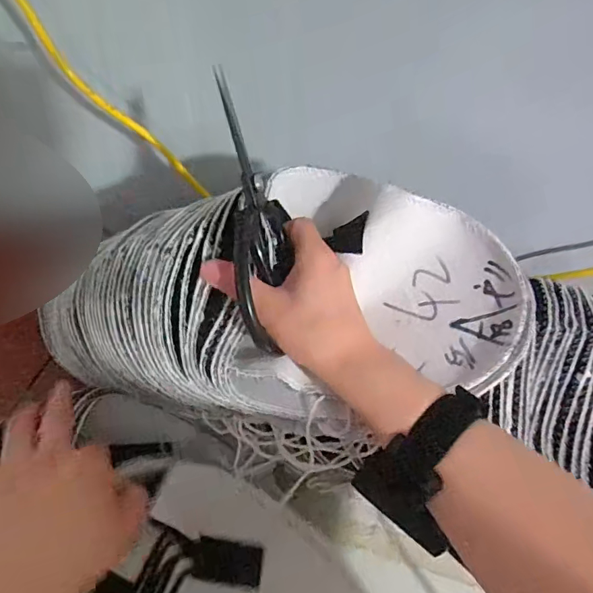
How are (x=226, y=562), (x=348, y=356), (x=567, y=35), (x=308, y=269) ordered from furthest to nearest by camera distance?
(x=567, y=35) > (x=226, y=562) > (x=308, y=269) > (x=348, y=356)

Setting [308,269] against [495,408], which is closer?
[308,269]

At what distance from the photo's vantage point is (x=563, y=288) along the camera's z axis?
0.449 metres

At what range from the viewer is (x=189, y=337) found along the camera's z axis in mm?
340

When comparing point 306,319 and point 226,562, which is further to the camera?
point 226,562

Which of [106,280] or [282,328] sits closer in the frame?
[282,328]

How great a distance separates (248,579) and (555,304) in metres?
0.349

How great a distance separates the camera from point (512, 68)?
662 millimetres

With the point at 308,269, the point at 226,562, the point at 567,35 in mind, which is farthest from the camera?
the point at 567,35

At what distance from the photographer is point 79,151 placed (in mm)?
592

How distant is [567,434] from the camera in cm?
40.4

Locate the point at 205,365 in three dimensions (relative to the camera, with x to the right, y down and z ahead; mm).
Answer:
(-64, 49, 337)

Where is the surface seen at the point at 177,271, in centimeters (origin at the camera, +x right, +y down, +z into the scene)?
(-8.6, -1.8, 34.8)

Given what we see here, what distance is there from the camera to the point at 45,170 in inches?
24.13

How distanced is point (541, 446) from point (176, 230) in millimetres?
358

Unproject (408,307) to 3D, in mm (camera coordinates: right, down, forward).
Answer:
(87, 9, 374)

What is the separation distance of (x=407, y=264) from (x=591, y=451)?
0.223 m

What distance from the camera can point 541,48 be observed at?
0.623 meters

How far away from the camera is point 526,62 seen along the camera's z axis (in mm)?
644

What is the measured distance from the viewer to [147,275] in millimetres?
357

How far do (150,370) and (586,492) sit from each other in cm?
28.6

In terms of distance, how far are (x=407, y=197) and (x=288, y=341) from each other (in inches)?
5.20

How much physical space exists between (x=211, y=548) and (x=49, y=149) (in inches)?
19.64
